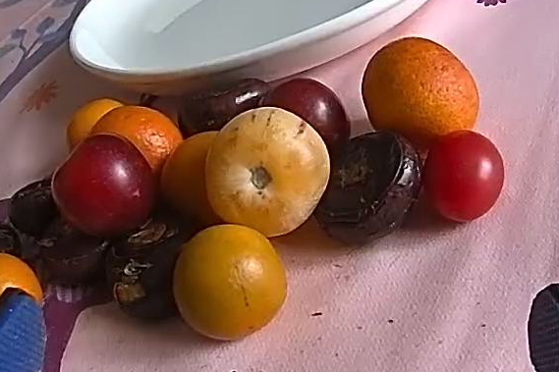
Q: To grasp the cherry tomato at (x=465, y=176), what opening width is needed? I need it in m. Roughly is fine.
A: Around 0.03 meters, I'd say.
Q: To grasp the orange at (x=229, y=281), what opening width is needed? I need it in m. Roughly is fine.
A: Around 0.04 meters, I'd say.
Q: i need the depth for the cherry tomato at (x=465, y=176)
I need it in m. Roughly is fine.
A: 0.19 meters from the camera.
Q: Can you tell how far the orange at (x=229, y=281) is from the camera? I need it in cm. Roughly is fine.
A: About 18 centimeters.
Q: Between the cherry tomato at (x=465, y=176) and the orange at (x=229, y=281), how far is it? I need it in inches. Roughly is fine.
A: 3 inches
